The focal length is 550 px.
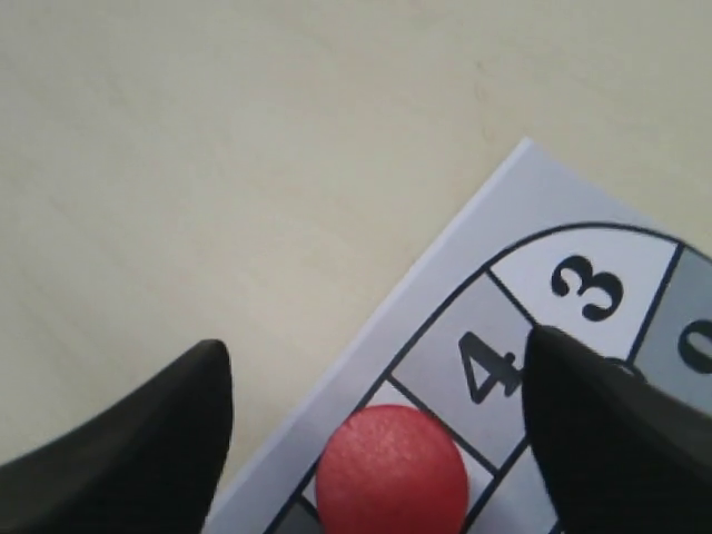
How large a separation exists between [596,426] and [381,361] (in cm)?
10.4

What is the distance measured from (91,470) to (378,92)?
0.19 meters

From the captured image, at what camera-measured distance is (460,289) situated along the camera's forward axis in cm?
19.4

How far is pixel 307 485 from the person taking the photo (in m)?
0.17

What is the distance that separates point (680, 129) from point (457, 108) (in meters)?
0.08

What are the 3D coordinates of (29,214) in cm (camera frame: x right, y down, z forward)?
(-13.2, -1.2, 22.5)

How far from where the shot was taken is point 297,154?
22.3 centimetres

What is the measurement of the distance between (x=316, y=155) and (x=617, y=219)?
11.6 cm

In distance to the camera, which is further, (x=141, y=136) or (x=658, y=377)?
(x=141, y=136)

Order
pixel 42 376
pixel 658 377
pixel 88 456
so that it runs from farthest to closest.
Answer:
pixel 42 376 → pixel 658 377 → pixel 88 456

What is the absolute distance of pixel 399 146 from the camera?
0.22m

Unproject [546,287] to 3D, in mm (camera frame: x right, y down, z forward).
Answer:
(67, 15, 191)

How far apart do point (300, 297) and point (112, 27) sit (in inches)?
6.55

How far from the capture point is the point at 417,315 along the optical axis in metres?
0.19

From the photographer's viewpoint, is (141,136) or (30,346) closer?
(30,346)

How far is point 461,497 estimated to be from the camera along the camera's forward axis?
0.12m

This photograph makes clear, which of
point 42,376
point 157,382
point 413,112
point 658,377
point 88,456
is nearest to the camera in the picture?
point 88,456

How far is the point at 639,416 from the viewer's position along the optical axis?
78 millimetres

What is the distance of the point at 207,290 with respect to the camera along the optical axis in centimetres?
20.4

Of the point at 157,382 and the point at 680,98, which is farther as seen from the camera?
the point at 680,98

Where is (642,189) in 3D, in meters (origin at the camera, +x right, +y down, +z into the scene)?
(0.105, -0.020, 0.202)

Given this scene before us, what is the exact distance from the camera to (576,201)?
7.97 inches
